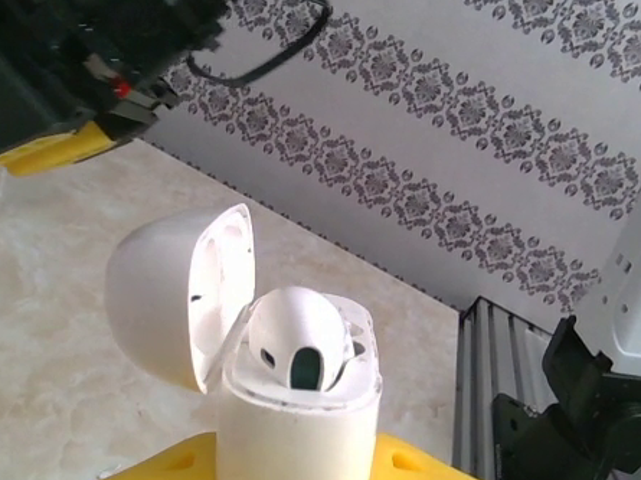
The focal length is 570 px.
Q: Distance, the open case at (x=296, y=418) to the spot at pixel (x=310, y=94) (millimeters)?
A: About 699 millimeters apart.
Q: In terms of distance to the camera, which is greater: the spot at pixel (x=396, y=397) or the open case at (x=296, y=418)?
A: The spot at pixel (x=396, y=397) is more distant.
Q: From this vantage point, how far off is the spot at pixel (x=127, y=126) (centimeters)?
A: The camera is 31.3 centimeters from the spot at pixel (x=127, y=126).
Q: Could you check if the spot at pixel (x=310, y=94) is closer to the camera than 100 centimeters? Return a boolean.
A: True
